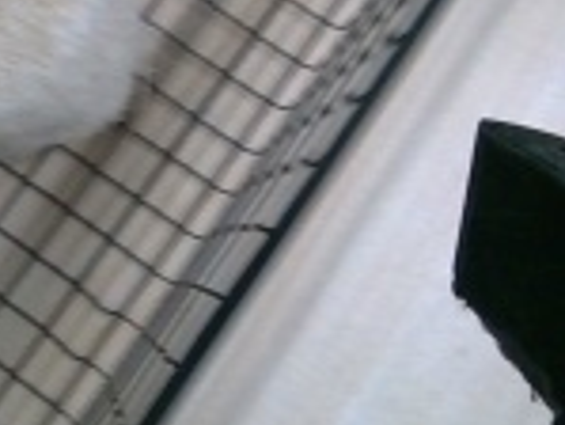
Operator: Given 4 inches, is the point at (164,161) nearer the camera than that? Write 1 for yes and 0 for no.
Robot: 0
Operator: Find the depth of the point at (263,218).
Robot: 8.2 inches.
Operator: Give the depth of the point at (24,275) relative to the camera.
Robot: Maybe 7.8 inches.
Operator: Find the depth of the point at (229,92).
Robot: 8.4 inches from the camera.
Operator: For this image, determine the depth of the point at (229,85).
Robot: 8.4 inches or so.
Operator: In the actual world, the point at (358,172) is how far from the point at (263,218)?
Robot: Straight line: 1.2 inches.
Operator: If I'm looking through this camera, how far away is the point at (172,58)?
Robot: About 8.2 inches from the camera.
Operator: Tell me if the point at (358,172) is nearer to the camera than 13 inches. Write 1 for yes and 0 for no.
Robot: 1
